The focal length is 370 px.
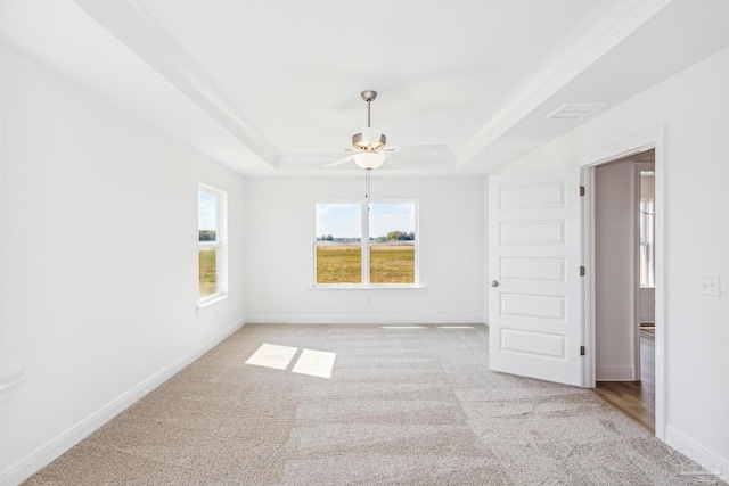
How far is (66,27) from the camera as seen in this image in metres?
1.78

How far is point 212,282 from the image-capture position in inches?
196

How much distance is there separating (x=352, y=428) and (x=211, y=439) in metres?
0.97

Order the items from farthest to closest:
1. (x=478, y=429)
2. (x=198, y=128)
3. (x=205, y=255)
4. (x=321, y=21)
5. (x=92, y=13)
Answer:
(x=205, y=255) → (x=198, y=128) → (x=478, y=429) → (x=321, y=21) → (x=92, y=13)

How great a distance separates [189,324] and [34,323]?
1.96 meters

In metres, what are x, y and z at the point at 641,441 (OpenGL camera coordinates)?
(1.87, -1.34, -2.46)

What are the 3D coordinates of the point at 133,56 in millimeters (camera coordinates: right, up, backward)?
(-1297, 1050, -2055)

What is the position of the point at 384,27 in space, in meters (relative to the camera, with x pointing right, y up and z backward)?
(0.12, 1.26, -2.15)

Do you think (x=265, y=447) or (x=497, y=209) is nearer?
(x=265, y=447)

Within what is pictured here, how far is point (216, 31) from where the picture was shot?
7.16ft

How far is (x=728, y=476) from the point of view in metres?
2.02

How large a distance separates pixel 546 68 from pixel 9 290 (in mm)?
3607

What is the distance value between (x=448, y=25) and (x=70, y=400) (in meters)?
3.34

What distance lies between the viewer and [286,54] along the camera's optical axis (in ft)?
8.02

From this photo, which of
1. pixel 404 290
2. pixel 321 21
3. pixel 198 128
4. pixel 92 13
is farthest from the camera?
pixel 404 290

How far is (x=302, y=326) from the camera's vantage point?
228 inches

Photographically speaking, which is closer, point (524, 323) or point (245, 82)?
point (245, 82)

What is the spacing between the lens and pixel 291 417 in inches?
111

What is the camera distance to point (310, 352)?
14.6 ft

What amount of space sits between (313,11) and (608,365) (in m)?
3.96

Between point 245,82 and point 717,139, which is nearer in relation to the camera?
point 717,139

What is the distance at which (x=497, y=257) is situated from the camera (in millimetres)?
3852

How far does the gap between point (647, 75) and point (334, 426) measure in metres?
3.15
